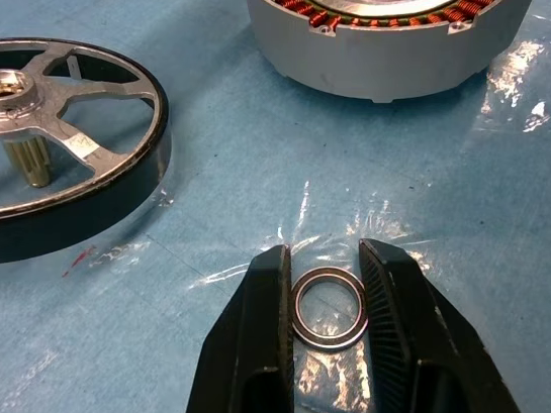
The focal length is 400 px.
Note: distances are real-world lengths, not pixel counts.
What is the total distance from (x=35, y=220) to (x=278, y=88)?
0.092m

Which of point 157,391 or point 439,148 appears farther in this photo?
point 439,148

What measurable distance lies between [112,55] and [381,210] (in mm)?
104

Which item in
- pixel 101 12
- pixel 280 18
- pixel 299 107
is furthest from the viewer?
pixel 101 12

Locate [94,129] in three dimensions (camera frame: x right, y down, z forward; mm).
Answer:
(-64, -27, 143)

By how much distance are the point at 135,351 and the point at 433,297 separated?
2.93 inches

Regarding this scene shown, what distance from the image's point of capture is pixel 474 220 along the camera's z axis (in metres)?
0.113

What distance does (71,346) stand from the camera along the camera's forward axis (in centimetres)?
10.5

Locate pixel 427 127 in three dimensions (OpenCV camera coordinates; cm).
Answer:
(5.1, -2.6, 13.2)

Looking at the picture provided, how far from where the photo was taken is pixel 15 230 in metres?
0.091

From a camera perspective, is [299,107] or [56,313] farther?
[299,107]

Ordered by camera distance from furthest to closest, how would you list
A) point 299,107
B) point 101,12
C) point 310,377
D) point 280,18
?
point 101,12, point 299,107, point 280,18, point 310,377

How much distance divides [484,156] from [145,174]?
104mm

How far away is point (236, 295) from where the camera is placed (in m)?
0.084

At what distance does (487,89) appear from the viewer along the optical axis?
13.9 cm

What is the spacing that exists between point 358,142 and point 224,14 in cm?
9.0

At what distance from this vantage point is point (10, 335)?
0.354 feet

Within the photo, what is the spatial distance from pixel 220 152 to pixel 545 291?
0.337ft

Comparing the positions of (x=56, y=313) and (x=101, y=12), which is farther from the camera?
(x=101, y=12)

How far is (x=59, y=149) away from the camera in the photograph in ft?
0.452

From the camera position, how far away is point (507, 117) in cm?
13.2

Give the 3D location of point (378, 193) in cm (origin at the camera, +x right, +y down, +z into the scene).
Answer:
(3.2, -0.4, 12.1)

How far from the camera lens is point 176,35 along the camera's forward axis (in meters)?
0.168
